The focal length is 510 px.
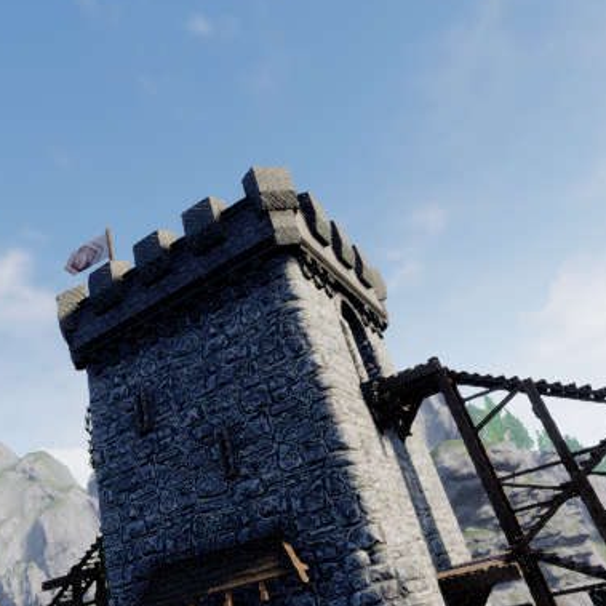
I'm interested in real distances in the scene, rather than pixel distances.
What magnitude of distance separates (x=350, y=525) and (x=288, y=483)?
2094 mm

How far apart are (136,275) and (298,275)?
6.81 m

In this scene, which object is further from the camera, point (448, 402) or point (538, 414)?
point (448, 402)

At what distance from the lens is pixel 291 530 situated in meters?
14.3

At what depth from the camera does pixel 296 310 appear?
16.5 m

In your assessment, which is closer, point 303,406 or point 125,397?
point 303,406

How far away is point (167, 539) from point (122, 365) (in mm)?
6683

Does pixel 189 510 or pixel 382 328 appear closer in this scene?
pixel 189 510

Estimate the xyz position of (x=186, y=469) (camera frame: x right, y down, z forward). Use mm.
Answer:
(-3924, 5532, 16429)

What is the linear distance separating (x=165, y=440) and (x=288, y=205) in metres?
9.16

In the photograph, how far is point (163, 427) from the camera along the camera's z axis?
17.3 m

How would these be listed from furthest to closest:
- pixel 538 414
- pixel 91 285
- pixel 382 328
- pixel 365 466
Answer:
1. pixel 382 328
2. pixel 91 285
3. pixel 538 414
4. pixel 365 466

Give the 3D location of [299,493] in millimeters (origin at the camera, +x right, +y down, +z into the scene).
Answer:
(-177, 5445, 14573)

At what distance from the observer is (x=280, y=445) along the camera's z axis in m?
15.3

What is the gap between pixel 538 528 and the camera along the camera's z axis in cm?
1451

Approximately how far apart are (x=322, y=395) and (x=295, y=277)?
416cm

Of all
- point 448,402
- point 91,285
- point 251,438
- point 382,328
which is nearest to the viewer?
point 251,438

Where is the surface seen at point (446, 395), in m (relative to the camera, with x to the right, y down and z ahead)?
(4.72, 3.19, 18.12)

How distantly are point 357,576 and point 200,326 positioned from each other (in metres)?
9.28

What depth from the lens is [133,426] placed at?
17962 mm

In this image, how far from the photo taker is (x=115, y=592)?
52.8 feet

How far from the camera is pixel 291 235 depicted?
17.3m

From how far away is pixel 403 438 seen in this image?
19.5 m
